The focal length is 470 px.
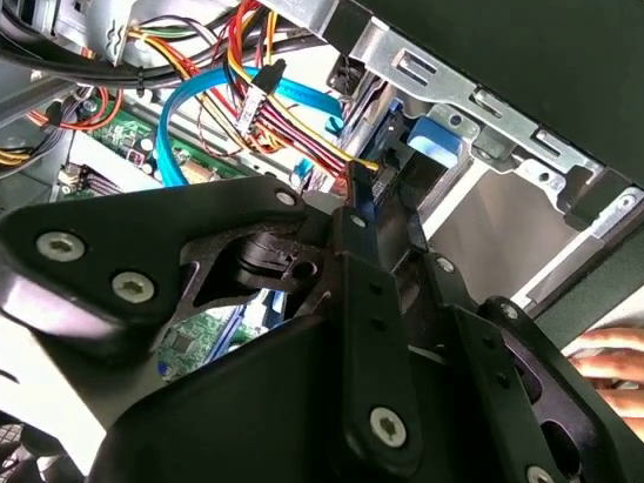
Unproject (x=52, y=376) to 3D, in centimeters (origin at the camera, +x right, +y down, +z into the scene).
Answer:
(-3.8, 1.9, 6.8)

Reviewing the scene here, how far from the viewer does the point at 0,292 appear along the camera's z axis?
67 millimetres

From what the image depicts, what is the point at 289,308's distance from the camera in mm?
113

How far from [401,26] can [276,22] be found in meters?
0.113

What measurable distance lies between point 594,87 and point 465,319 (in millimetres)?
74

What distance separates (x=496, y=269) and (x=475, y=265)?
0.022 m

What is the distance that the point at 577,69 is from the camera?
117 millimetres

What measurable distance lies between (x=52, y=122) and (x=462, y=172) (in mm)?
236

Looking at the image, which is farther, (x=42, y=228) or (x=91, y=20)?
(x=91, y=20)

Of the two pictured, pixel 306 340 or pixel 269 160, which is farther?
pixel 269 160

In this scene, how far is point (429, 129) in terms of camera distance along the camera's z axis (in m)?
0.144

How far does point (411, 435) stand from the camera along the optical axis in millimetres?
66

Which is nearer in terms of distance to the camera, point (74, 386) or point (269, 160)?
point (74, 386)

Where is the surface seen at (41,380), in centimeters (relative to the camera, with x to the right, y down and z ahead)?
(-4.1, 2.0, 7.0)

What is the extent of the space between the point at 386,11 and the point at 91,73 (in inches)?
7.07

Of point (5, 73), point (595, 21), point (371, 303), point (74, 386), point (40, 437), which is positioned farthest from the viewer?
point (40, 437)

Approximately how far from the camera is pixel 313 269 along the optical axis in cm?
11.5

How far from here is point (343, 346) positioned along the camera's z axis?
76mm

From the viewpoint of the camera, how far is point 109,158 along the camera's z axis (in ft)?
1.046

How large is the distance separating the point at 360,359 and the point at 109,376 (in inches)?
1.47

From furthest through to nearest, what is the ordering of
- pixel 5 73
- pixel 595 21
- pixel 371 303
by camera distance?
pixel 5 73 → pixel 595 21 → pixel 371 303

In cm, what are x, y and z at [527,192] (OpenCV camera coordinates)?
(10.4, -2.5, 23.1)

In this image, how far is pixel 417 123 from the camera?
0.479ft
